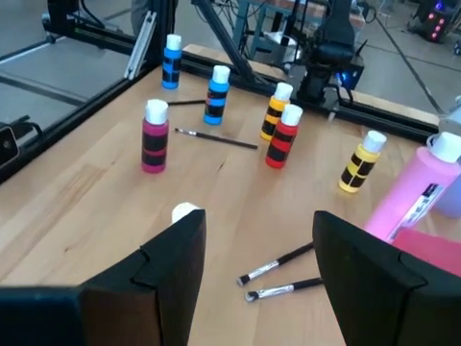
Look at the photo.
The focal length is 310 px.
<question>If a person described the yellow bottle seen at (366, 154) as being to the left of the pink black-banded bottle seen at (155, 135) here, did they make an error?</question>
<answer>yes</answer>
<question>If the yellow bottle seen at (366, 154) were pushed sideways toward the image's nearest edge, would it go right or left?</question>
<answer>right</answer>
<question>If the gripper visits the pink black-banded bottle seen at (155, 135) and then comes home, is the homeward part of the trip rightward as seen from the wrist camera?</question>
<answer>yes</answer>
